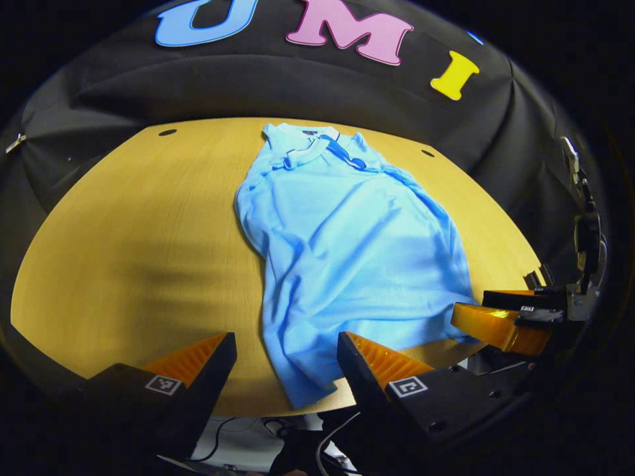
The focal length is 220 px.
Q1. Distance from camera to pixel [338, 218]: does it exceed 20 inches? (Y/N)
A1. N

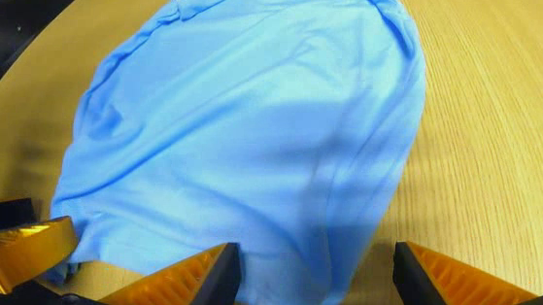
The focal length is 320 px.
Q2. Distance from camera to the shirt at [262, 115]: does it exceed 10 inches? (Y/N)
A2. N

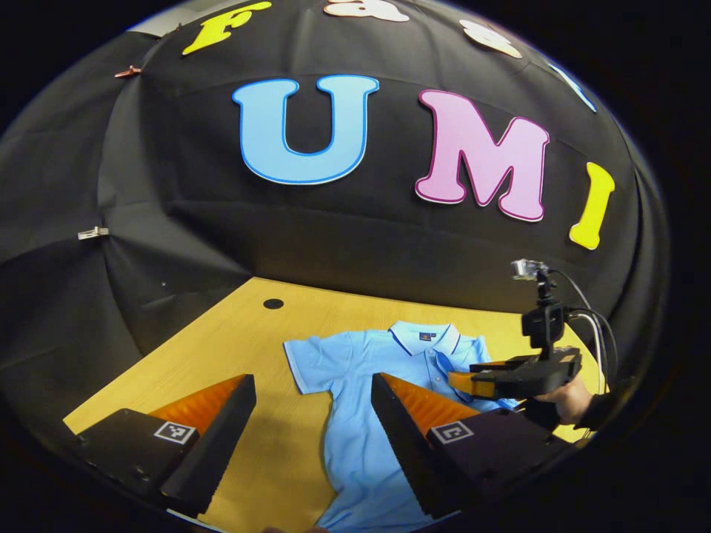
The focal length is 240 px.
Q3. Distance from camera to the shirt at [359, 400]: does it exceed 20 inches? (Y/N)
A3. N

